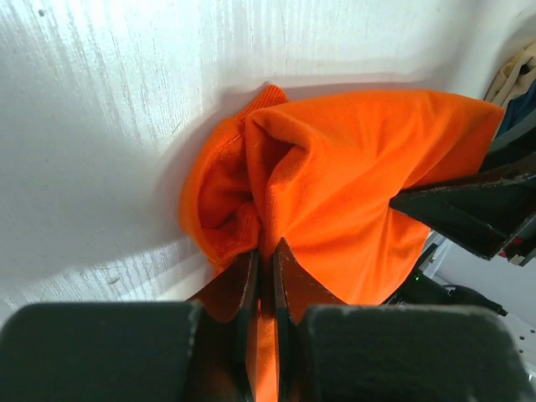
1. How far away from the fingertips is the cloth at pixel (307, 172)?
Options: 4 cm | 1 cm | 2 cm | 7 cm
4 cm
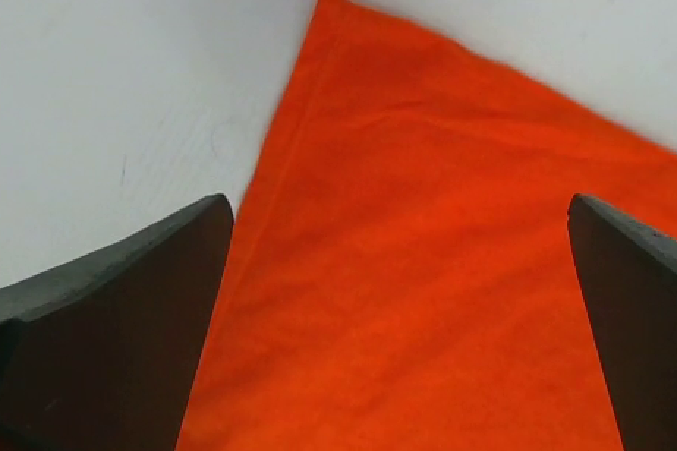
2. How far away from the fingertips is the cloth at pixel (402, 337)?
Options: 45 cm | 15 cm | 21 cm | 31 cm
21 cm
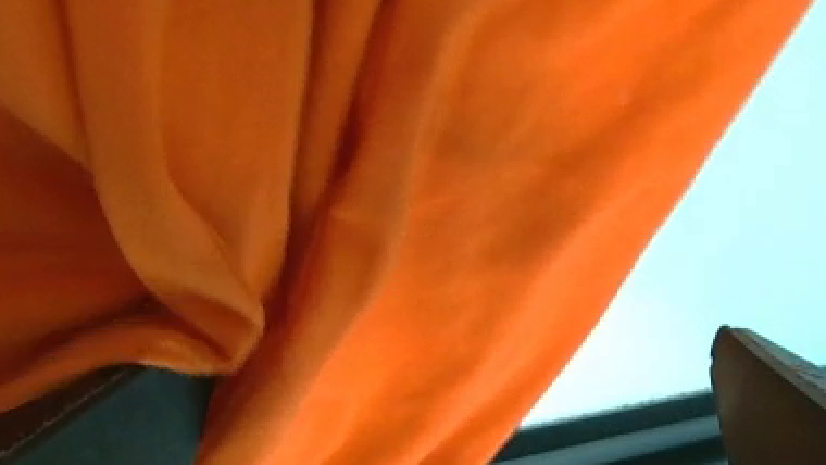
3. How far away from the fingertips is the cloth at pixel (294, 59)?
Options: 6 cm | 2 cm | 4 cm
6 cm
